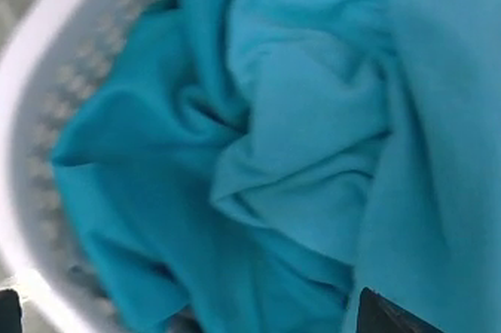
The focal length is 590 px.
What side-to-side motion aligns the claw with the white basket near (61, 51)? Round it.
4 centimeters left
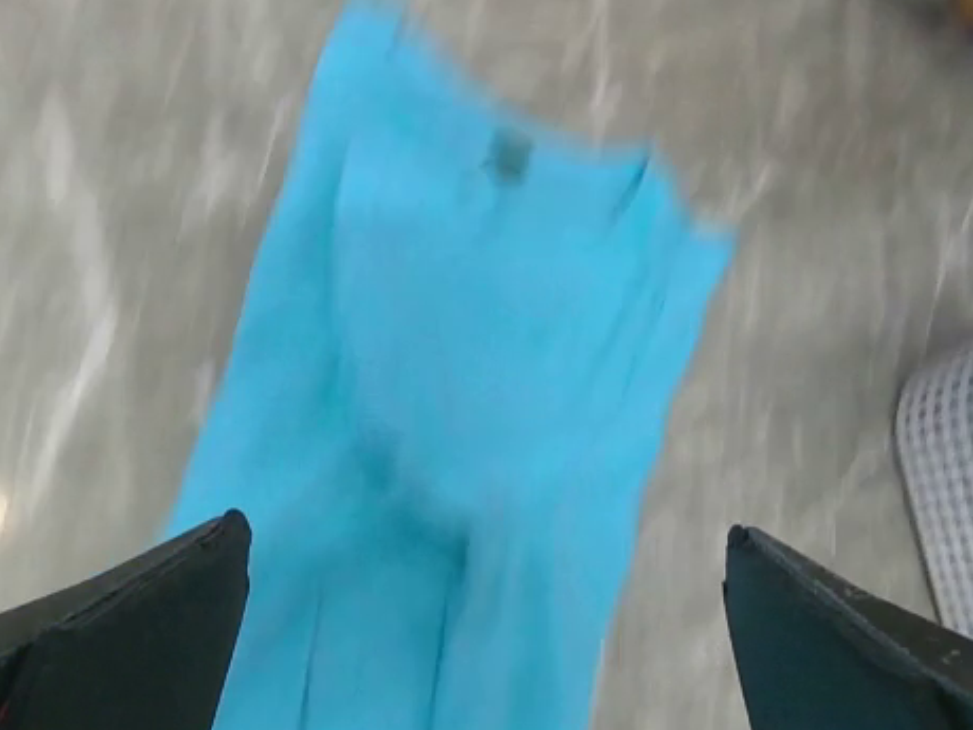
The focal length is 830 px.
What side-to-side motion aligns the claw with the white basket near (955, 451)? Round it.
26 centimeters right
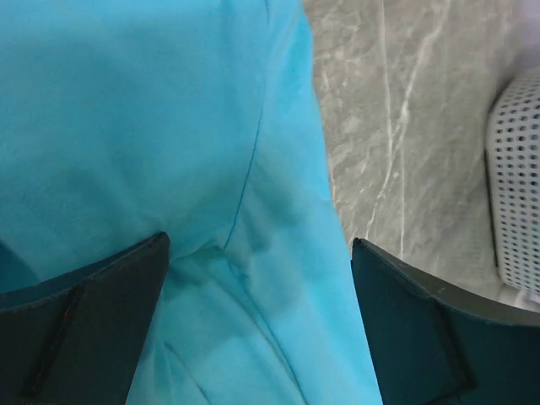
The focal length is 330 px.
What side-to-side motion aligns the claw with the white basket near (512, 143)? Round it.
29 centimeters right
